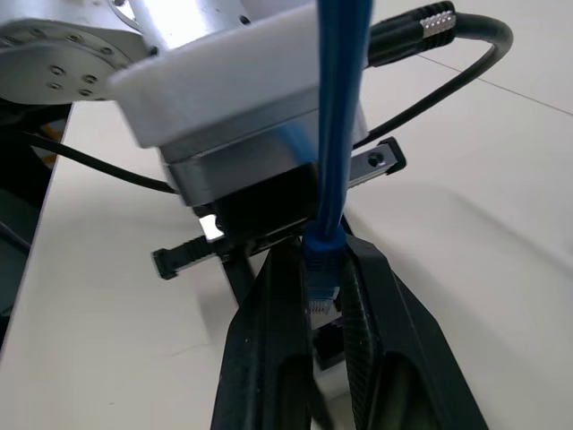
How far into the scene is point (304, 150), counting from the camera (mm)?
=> ~85 mm.
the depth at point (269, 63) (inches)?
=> ~2.8 in.
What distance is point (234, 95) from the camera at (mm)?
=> ~71 mm.
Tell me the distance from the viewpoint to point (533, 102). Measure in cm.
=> ~26.1 cm.
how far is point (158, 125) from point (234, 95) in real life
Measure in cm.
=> ~1.6 cm.
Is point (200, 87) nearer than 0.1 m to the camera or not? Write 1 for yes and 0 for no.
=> 1
